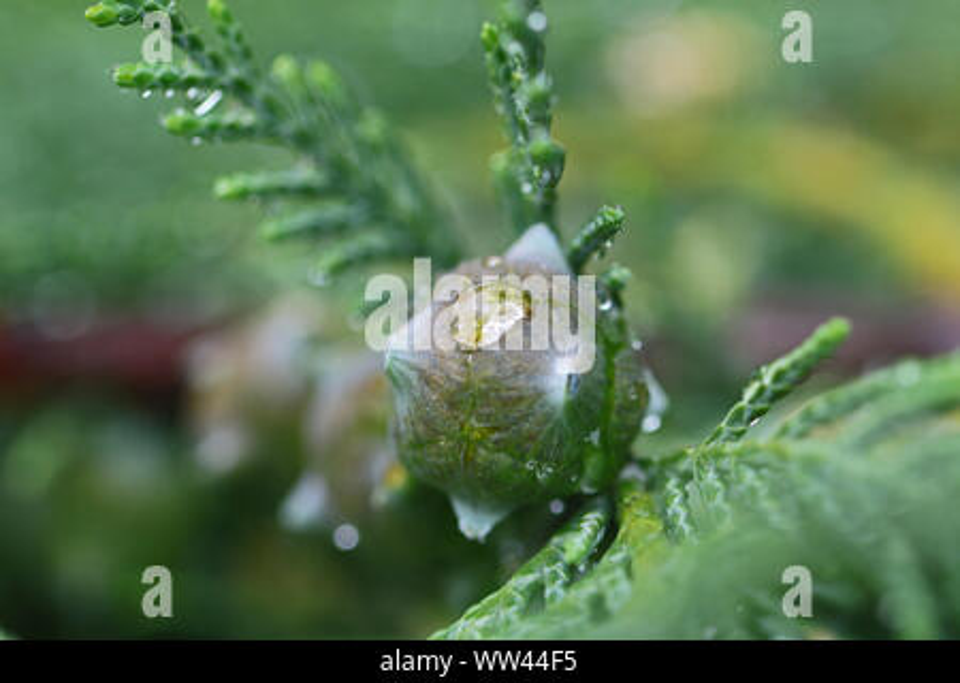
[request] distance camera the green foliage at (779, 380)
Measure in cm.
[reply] 8.1
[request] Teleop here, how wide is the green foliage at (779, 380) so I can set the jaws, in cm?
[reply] 0.2
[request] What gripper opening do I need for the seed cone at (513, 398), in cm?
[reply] 1.4
